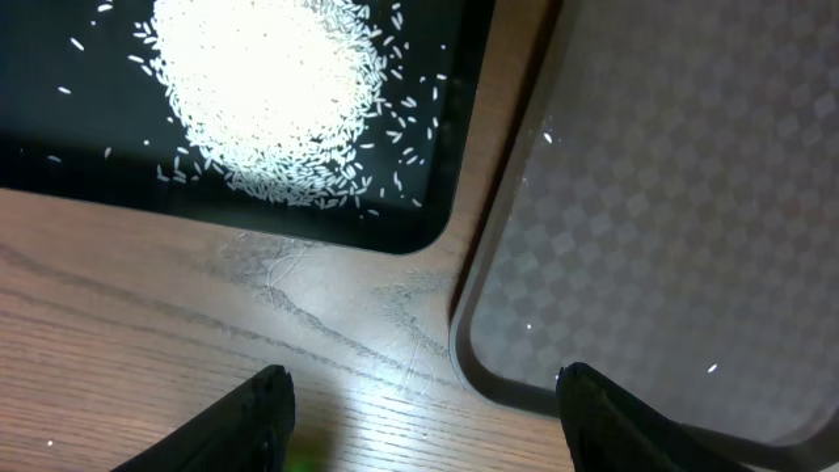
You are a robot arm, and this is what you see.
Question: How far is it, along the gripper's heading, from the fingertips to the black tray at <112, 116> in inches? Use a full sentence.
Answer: Only counting the approach direction, the black tray at <112, 116> is forward of the fingertip plane by 6.1 inches.

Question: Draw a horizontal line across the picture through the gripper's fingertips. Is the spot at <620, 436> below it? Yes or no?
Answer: Yes.

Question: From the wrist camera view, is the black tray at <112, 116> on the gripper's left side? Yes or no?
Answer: Yes.

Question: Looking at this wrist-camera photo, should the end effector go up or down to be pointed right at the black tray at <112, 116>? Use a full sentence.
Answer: To face the black tray at <112, 116> head-on, the arm should shift in its camera frame up.

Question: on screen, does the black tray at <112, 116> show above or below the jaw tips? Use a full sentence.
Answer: In the 2D image, the black tray at <112, 116> is above the jaw tips.

